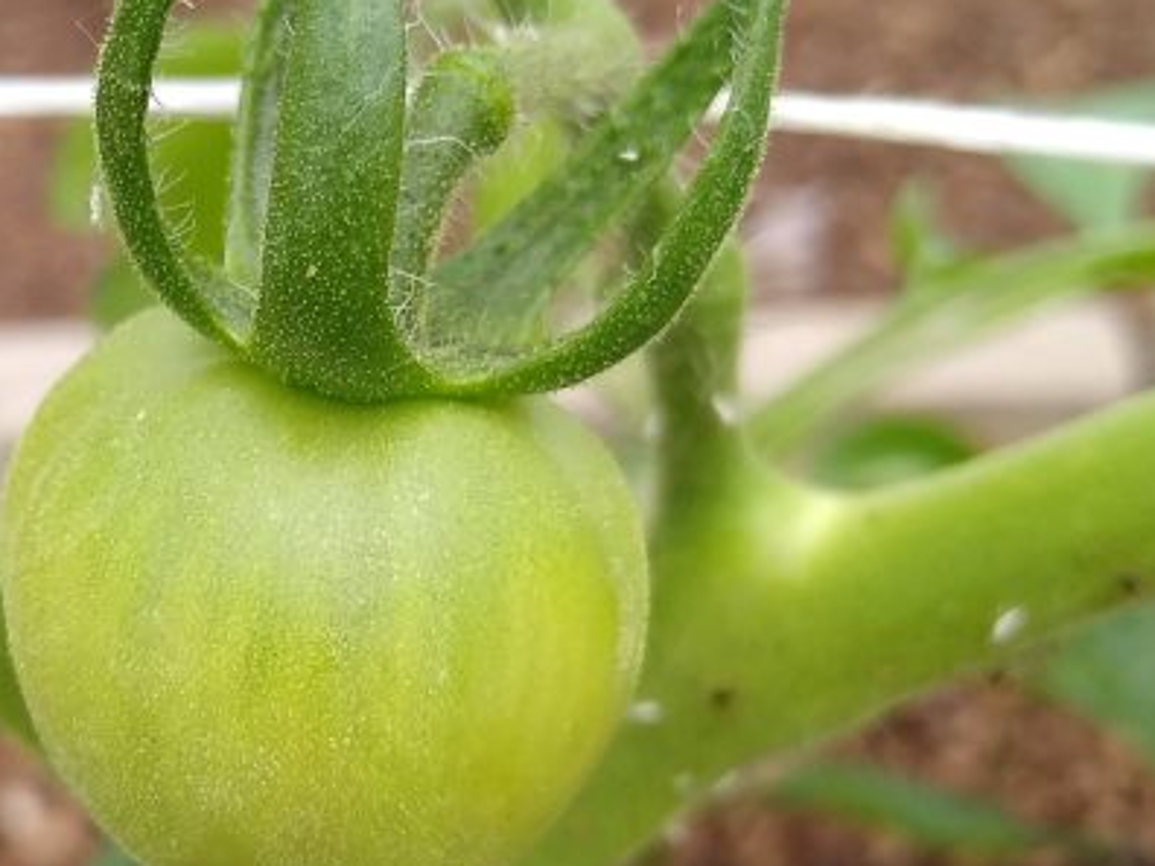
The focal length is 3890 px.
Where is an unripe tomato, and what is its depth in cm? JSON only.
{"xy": [316, 625], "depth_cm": 14.6}
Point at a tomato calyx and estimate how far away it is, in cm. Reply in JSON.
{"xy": [421, 141], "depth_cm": 15.5}
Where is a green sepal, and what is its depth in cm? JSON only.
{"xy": [342, 88], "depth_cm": 14.2}
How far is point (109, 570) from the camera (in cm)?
14.9
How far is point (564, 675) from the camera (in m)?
0.150
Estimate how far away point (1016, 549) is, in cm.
19.0
